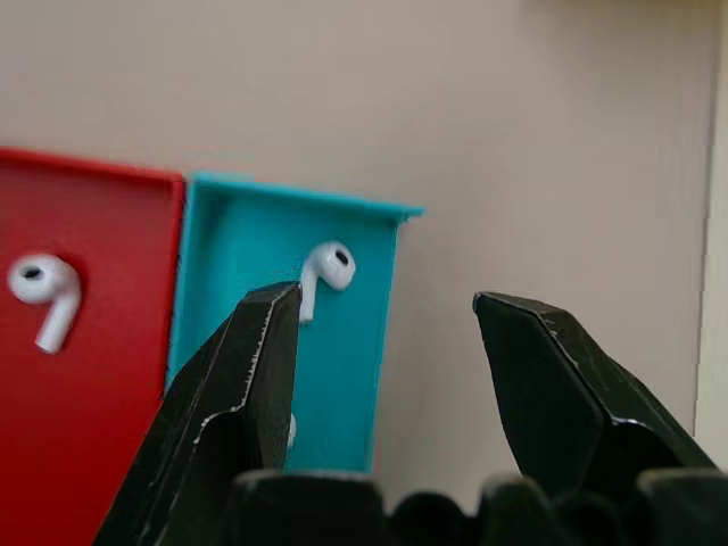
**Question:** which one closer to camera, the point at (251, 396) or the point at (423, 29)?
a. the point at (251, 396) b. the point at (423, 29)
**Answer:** a

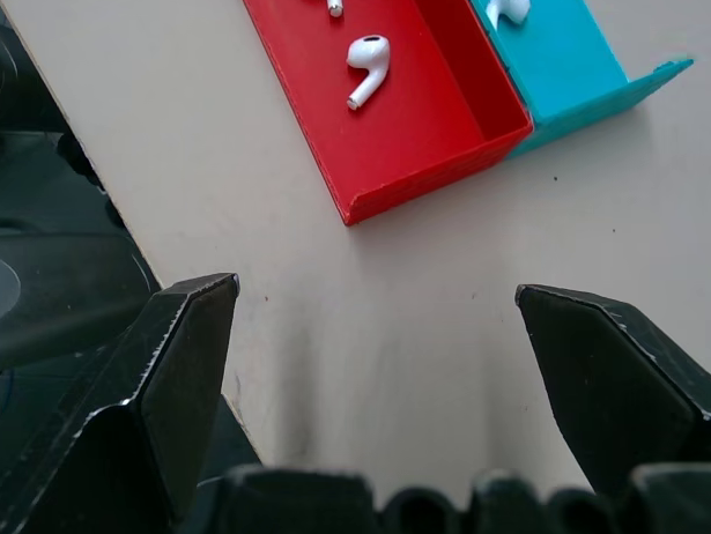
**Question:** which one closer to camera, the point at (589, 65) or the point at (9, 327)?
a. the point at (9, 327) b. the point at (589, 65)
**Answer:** b

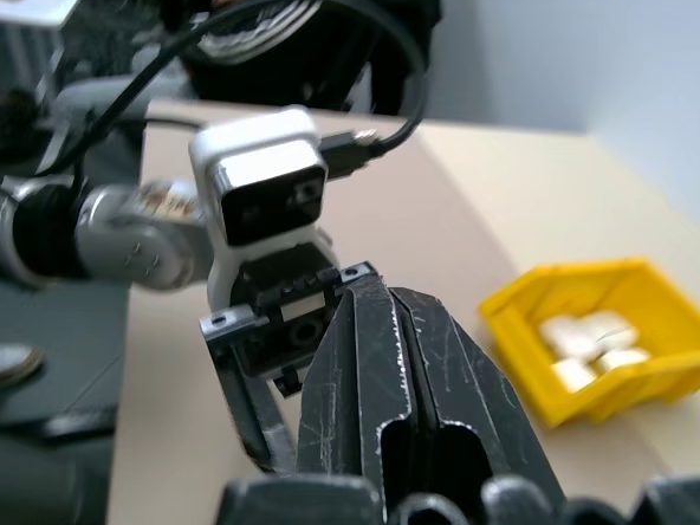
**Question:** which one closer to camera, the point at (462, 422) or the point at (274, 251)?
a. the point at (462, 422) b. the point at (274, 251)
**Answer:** a

